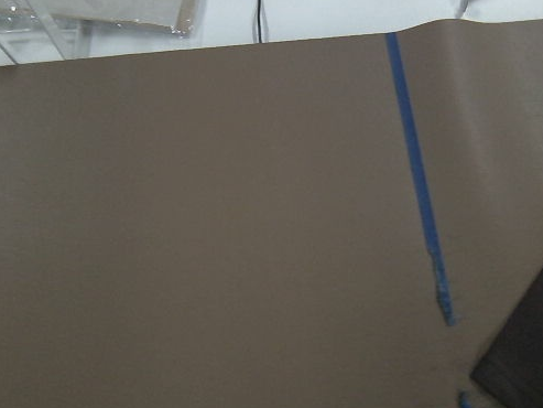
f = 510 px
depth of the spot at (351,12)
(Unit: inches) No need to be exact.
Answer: 23 inches
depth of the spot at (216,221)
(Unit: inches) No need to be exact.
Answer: 16 inches
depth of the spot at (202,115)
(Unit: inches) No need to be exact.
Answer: 17 inches
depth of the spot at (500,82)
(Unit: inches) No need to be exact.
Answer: 17 inches
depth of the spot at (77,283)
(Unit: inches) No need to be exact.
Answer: 15 inches
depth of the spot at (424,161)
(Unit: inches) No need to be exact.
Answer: 16 inches
